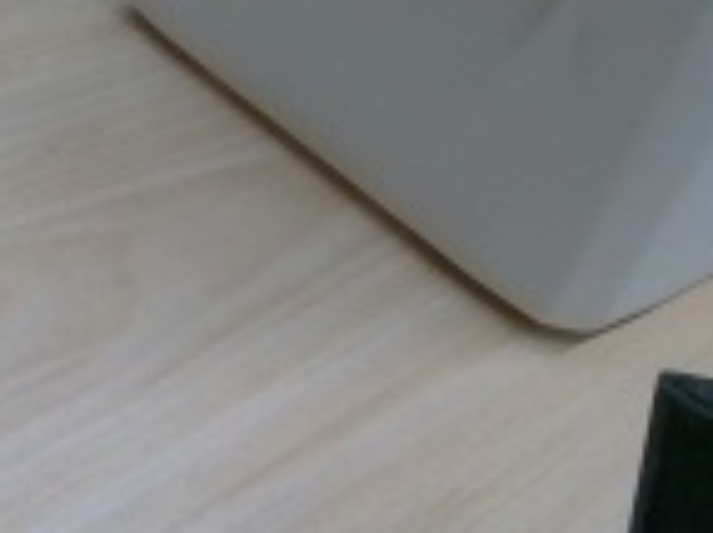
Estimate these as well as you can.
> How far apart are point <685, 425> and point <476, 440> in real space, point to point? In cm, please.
Just about 12.0 cm.
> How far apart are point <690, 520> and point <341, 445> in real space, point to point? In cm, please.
Just about 11.5 cm.
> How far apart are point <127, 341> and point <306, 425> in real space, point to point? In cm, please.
Just about 4.0 cm.
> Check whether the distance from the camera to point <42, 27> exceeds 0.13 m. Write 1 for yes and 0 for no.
1
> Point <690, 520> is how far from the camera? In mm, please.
Somewhere near 99 mm.
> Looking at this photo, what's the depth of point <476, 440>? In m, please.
Point <476, 440> sits about 0.218 m away.
